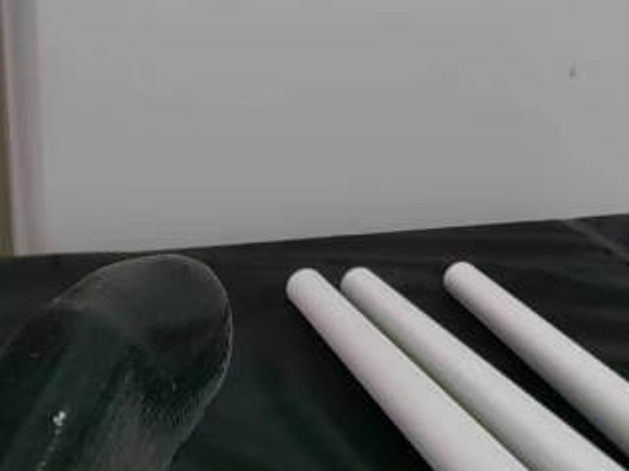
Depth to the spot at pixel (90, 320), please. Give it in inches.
approximately 2.9 inches
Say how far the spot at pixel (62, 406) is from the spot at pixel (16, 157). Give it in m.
approximately 0.577 meters
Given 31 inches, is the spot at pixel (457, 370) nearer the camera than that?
yes
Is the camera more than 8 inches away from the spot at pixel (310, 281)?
yes
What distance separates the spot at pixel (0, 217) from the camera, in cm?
approximately 63.7 centimeters
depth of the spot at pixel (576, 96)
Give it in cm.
approximately 72.6 centimeters
